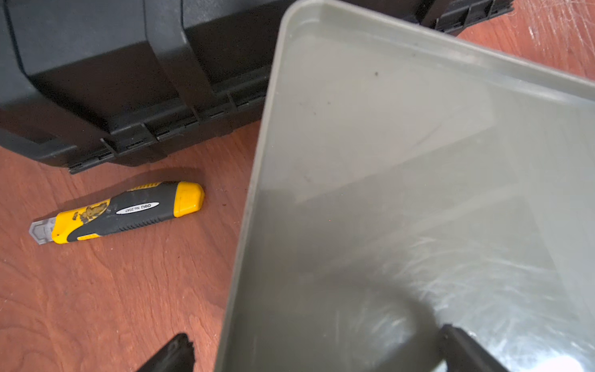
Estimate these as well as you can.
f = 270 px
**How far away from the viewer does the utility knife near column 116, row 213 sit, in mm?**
273 mm

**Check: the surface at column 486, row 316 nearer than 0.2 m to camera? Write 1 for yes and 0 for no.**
1

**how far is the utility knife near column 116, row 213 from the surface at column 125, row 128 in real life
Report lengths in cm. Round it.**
13 cm

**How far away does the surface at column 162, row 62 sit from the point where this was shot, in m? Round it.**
0.14 m

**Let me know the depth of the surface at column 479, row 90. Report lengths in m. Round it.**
0.12 m

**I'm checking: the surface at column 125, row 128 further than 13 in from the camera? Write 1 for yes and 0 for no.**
0

